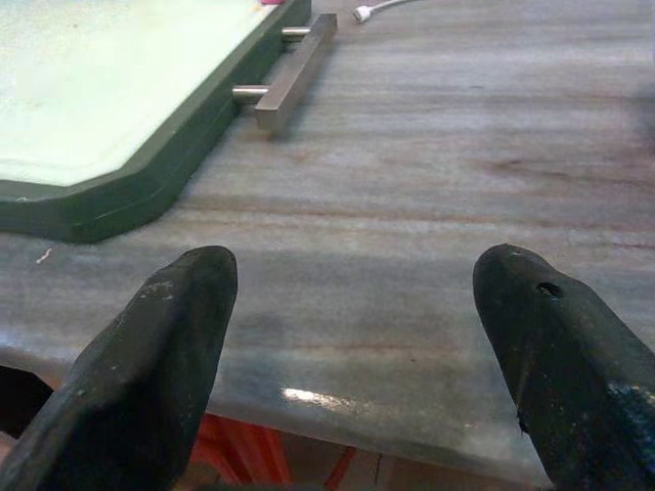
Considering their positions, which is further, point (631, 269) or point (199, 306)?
point (631, 269)

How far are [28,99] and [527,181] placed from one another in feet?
0.679

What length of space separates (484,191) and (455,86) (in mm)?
83

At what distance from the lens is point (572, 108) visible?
0.625 ft

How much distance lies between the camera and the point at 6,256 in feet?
0.457

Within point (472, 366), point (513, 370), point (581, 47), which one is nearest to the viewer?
point (513, 370)

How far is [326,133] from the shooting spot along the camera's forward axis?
18.5cm

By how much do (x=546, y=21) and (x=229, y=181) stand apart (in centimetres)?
23.9

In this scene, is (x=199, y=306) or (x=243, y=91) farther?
(x=243, y=91)

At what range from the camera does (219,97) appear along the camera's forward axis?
0.588 feet

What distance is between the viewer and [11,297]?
12.8cm

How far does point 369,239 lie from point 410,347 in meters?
0.041

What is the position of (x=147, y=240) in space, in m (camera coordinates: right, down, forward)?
(-0.064, -0.002, 0.143)

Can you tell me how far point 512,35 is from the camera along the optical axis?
255 millimetres

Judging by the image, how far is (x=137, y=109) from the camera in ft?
0.540

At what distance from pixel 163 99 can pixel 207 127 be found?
0.021m

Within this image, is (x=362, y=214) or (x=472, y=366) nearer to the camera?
(x=472, y=366)

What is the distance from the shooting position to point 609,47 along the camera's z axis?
23.4 centimetres

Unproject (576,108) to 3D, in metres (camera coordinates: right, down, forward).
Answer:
(0.112, -0.063, 0.190)

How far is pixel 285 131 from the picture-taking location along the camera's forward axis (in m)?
0.187

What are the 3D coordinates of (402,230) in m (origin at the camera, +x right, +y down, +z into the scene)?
(0.024, -0.005, 0.142)

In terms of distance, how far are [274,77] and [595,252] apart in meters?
0.172

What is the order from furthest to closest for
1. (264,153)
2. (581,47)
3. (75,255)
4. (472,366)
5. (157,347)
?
(581,47) → (264,153) → (75,255) → (472,366) → (157,347)
